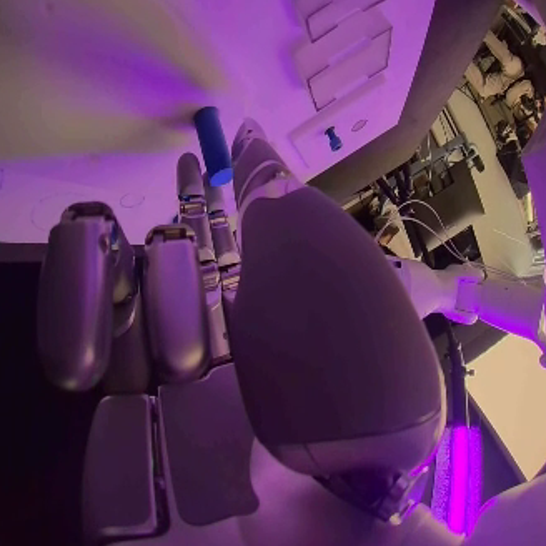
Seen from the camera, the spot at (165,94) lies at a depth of 10 centimeters.
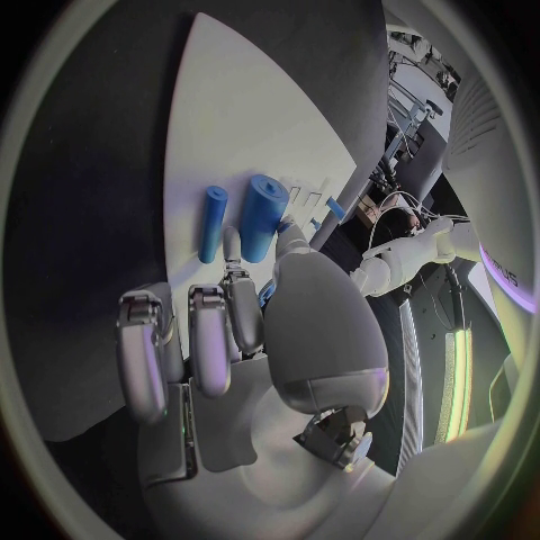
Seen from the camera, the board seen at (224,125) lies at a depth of 7 centimeters.
